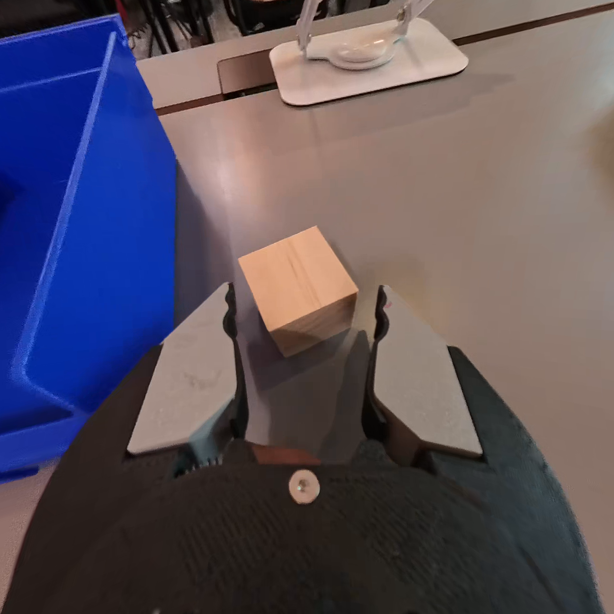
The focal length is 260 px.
The wooden cube near (296, 288) further away than the desk near (432, 216)?

no

So how far away from us is pixel (170, 227) in this picture?

21.9 centimetres

From where this photo was taken, how far away is pixel (507, 157)?

23.5 centimetres

Guess how far pixel (205, 154) is from the lens.

27.9 centimetres

Say which is more distant from the camera: pixel (211, 360) or pixel (237, 8).

pixel (237, 8)

